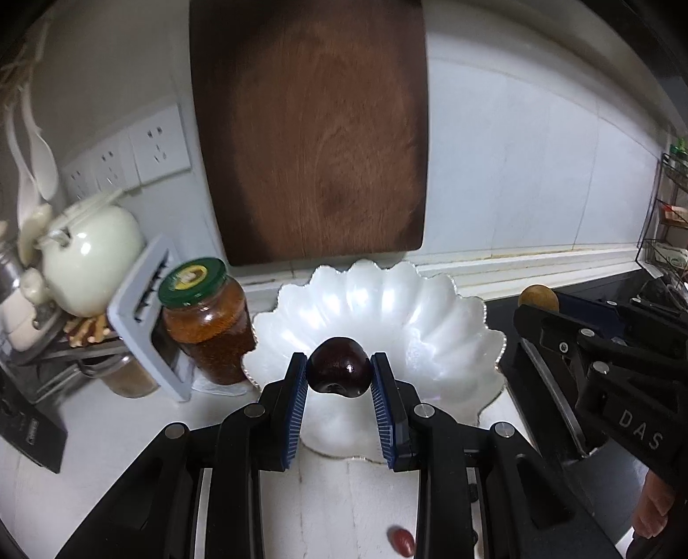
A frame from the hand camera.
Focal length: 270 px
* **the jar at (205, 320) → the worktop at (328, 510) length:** 224 mm
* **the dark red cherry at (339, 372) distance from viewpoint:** 106 mm
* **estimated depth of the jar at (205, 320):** 246 mm
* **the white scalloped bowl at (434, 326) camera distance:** 350 mm
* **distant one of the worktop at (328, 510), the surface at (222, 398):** The surface at (222, 398)
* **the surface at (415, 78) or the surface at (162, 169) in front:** The surface at (415, 78)
